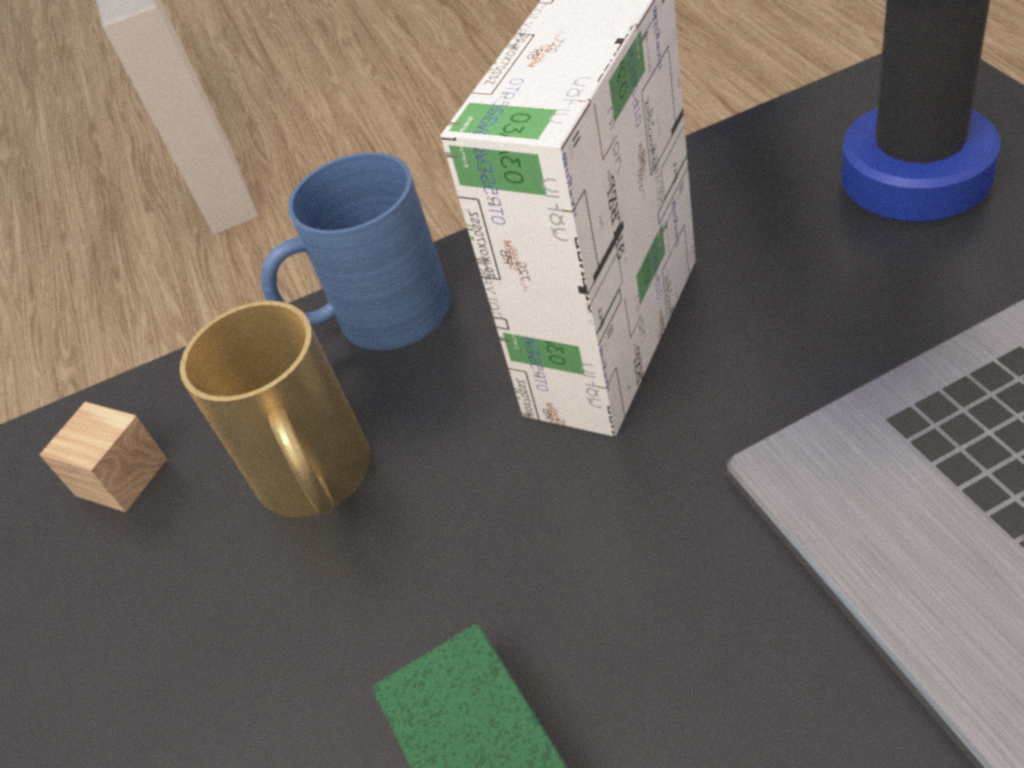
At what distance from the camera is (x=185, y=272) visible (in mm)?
2087

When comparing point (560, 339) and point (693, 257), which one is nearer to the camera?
point (560, 339)

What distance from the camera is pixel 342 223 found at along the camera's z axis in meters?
0.69

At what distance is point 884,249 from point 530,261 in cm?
27.7

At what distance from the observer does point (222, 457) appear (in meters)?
0.65

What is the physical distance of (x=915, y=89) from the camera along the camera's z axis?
616 mm

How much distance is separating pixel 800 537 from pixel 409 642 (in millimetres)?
211

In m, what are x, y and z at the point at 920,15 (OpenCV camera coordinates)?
(0.236, -0.213, 0.581)

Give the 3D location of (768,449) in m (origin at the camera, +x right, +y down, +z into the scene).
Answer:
(0.142, 0.036, 0.554)

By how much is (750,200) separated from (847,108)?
12.6cm

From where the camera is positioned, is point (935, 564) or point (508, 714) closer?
point (508, 714)

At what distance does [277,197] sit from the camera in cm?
220.4

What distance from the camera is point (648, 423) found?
598mm

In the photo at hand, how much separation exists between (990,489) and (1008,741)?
0.13 metres

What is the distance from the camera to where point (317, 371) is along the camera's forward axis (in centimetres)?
55.0

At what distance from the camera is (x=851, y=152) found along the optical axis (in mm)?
674

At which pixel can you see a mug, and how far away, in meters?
[370,259], 0.627 meters

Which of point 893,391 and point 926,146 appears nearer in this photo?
point 893,391

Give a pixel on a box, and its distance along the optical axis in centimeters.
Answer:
(579, 201), 47.7 centimeters
